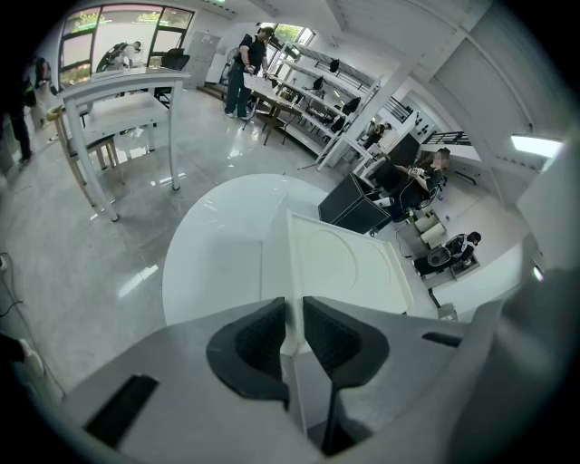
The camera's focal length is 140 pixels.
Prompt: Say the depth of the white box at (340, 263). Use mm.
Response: 160

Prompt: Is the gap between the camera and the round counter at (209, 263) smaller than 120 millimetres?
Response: No.

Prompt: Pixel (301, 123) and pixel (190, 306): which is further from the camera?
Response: pixel (301, 123)

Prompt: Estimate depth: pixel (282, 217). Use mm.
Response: 164

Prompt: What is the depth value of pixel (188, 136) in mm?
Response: 1312

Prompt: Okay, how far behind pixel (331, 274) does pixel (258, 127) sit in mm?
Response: 2129

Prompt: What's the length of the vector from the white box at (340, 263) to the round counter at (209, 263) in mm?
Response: 166

